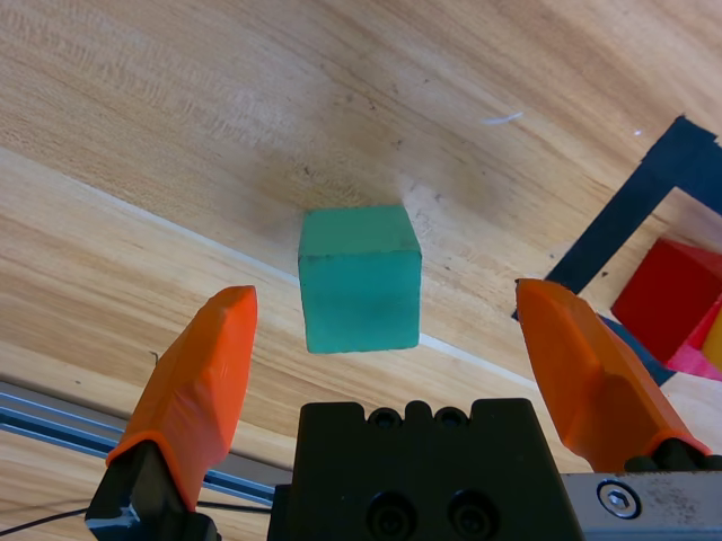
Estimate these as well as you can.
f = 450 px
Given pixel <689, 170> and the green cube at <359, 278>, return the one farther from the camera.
pixel <689, 170>
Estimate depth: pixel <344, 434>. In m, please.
0.077
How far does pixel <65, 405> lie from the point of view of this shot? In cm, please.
21.6
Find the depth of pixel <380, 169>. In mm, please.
170
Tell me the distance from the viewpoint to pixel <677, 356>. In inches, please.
6.7
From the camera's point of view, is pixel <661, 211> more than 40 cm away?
no
